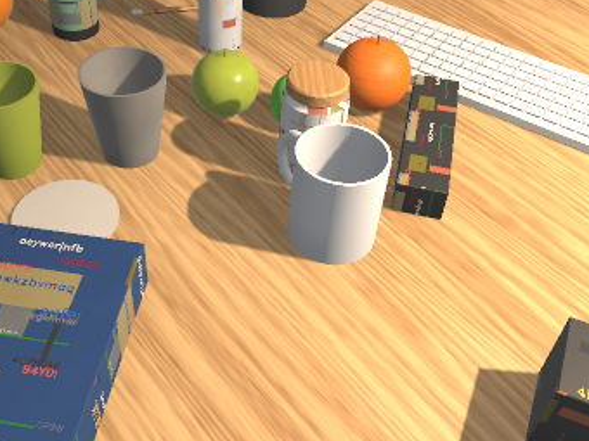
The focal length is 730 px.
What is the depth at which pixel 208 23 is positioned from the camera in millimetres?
861

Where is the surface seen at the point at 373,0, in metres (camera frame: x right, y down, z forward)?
(0.106, -0.298, 0.990)

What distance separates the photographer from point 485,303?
654 millimetres

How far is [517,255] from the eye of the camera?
0.697 metres

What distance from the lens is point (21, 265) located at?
22.72 inches

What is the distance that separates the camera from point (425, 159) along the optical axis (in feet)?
2.387

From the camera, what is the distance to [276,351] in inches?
23.65

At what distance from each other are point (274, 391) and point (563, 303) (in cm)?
27.2

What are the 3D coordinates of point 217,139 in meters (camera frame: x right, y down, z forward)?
(-0.084, -0.088, 0.783)

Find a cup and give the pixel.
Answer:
(7,125)

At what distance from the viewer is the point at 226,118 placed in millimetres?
809

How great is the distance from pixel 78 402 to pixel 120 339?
0.078 metres

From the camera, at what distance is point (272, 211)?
2.337ft
